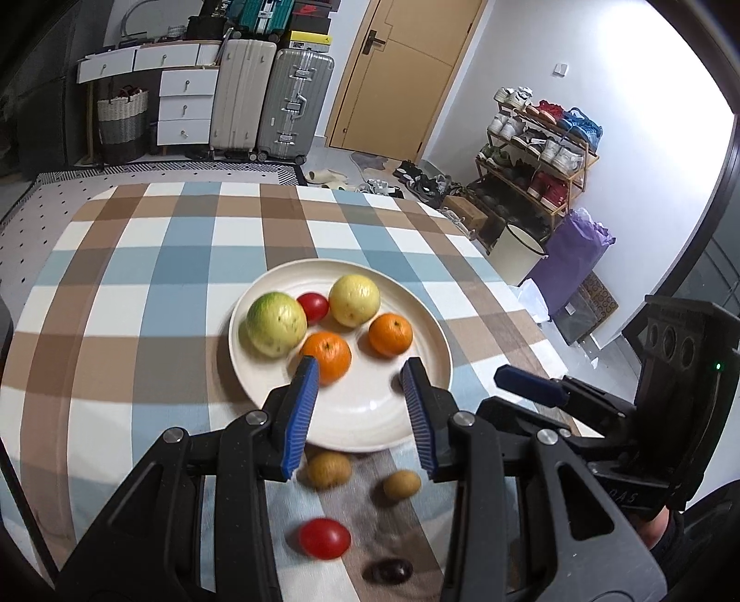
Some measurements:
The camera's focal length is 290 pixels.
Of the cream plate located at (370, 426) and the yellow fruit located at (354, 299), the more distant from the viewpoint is the yellow fruit.
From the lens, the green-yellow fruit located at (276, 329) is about 0.199 metres away.
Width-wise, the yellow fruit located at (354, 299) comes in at 0.050 metres.
